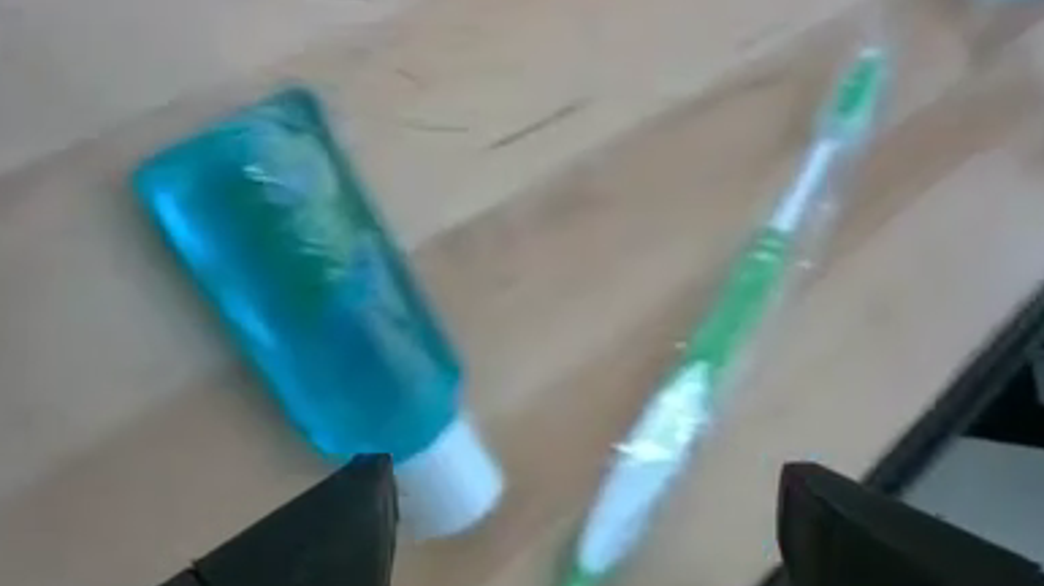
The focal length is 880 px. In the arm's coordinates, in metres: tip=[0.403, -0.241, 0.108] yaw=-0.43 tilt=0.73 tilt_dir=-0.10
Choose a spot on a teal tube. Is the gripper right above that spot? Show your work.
Teal tube: pixel (305, 283)
Where the gripper would land: (315, 408)
Error right in the image ≈ -0.004 m
Error up in the image ≈ 0.023 m
Image right, in the arm's axes = (cos(yaw), sin(yaw)) = (cos(-0.43), sin(-0.43)) = (0.909, -0.417)
Image up, in the arm's axes = (-sin(yaw), cos(yaw)) = (0.417, 0.909)
Move = error right × image right + error up × image up = -0.004 × (0.909, -0.417) + 0.023 × (0.417, 0.909) = (0.006, 0.023) m
Goal = tip + move = (0.403, -0.241) + (0.006, 0.023) = (0.409, -0.218) m
Length of the move = √(0.006² + 0.023²) = 0.024 m
Lined up (within 0.02 m)? 0.024 ≥ 0.02, so no
